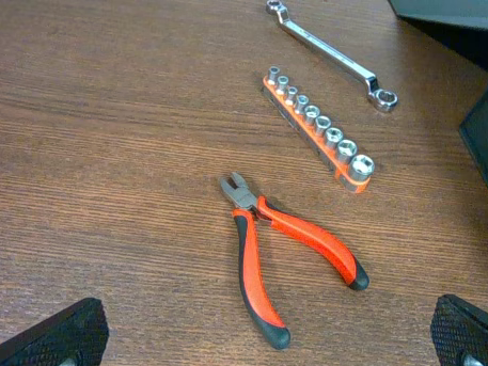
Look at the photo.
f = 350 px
(1) To tow the socket strip closer to the centre of the photo, which side of it should the rope be tied to, left or right?
Solution: left
(2) Starting at the middle of the photo, does the path to the socket strip head away from or towards the left border?
Solution: away from
